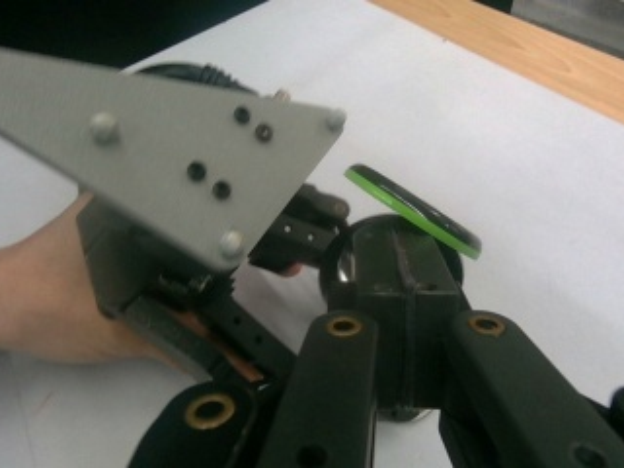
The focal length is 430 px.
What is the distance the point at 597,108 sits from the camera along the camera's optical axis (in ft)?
1.022

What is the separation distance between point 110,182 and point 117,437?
169 millimetres

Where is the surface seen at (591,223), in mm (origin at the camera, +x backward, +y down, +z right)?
(-228, -6, 160)

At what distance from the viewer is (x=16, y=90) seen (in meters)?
0.089

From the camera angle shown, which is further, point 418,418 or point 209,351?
point 418,418

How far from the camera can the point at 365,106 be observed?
32.7 cm

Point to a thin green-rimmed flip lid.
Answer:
(412, 209)

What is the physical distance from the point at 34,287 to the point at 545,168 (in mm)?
277

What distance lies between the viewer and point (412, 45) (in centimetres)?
36.5

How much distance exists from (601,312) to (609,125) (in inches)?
5.74

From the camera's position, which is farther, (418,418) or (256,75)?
(256,75)

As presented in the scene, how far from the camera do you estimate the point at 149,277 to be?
0.136 m

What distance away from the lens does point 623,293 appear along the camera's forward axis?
201 millimetres

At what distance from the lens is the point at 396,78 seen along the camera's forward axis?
0.341m

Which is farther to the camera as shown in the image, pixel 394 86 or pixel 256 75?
pixel 256 75

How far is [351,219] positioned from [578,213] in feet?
0.439

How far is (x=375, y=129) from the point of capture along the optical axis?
0.309m

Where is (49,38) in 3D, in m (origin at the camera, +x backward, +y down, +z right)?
(-0.429, -0.189, -0.250)
